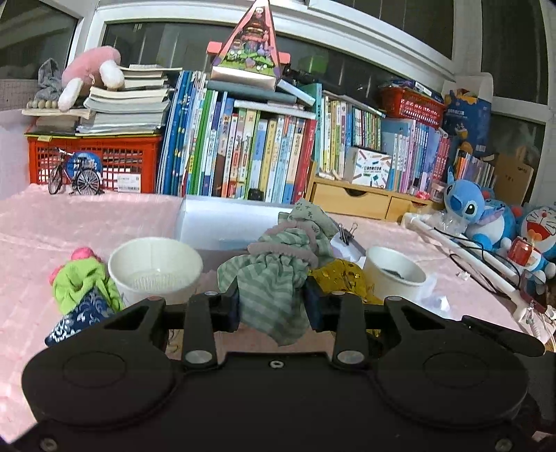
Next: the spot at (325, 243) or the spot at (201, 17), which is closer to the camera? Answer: The spot at (325, 243)
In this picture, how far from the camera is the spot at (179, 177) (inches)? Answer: About 22 in
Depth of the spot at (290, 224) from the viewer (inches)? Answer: About 6 in
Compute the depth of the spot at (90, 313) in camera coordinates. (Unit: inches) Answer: About 6 in
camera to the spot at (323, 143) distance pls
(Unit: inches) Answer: About 27 in
